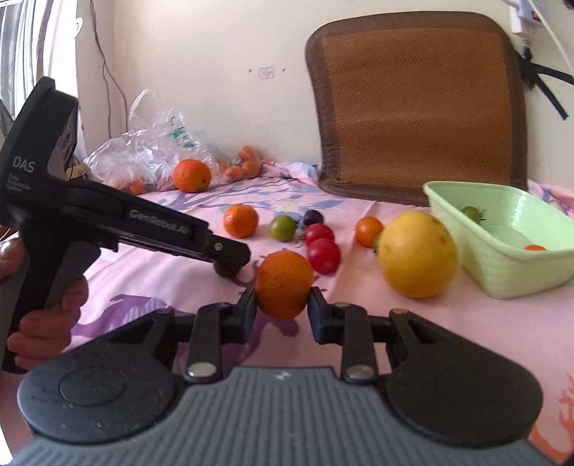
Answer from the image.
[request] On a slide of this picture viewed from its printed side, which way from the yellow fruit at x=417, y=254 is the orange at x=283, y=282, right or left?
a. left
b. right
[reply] a
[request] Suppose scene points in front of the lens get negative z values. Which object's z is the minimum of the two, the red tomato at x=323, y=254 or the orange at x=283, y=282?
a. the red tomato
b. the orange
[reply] a
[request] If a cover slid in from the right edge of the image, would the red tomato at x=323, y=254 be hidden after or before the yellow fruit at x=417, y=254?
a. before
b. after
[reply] b
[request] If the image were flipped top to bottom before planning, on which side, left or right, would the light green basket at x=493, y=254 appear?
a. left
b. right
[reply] b
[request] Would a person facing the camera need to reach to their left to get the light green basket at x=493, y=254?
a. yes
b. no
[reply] a
